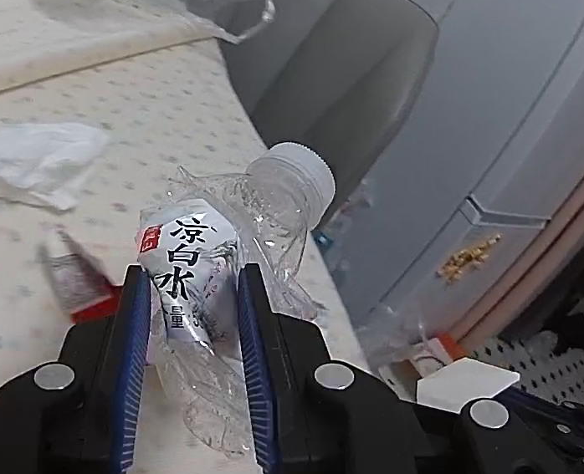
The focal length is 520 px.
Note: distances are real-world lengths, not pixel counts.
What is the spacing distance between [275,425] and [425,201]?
1201 millimetres

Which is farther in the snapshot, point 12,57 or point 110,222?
point 12,57

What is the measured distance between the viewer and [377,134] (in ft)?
2.28

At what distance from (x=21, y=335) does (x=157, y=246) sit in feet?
0.41

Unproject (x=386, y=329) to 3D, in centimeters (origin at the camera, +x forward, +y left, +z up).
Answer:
(118.5, -22.4, -22.0)

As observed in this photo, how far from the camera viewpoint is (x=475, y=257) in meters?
1.26

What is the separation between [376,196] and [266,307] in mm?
1267

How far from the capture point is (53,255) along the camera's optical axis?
0.25 metres

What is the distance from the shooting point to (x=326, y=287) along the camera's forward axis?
360mm

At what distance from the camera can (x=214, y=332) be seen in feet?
0.41

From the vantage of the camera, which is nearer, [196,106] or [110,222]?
[110,222]

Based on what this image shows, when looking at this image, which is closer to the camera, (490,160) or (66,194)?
(66,194)

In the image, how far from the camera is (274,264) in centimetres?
16.2

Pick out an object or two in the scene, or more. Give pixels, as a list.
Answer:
- crushed clear water bottle (214,251)

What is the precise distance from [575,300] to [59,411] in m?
2.32

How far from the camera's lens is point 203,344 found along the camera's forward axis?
0.405 feet

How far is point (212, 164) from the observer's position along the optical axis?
1.290ft

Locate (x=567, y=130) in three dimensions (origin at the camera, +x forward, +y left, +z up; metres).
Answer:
(1.044, -0.643, 0.209)
